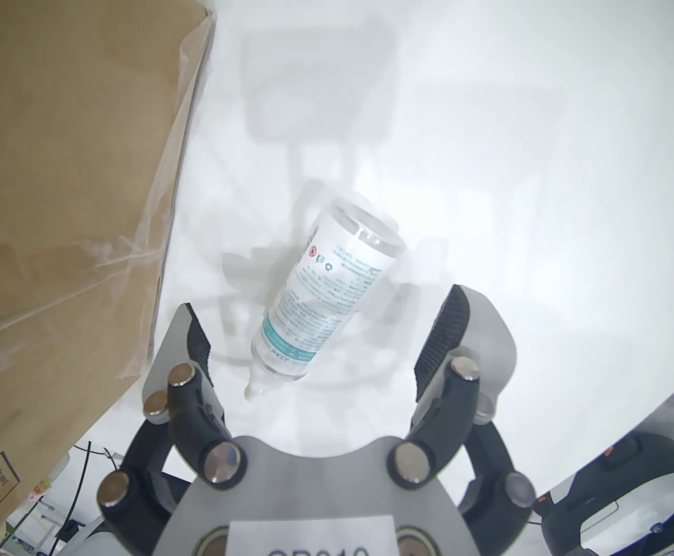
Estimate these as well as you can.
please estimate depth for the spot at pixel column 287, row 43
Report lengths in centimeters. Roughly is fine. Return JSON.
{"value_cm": 10}

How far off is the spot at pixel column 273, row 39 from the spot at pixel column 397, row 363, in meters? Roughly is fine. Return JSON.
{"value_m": 0.19}

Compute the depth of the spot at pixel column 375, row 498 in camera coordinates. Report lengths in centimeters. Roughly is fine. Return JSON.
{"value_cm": 5}

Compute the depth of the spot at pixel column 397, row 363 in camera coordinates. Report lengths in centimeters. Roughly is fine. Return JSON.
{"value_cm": 17}

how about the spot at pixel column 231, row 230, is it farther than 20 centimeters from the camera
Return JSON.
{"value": false}

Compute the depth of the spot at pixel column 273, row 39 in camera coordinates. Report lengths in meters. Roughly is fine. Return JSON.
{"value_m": 0.10}

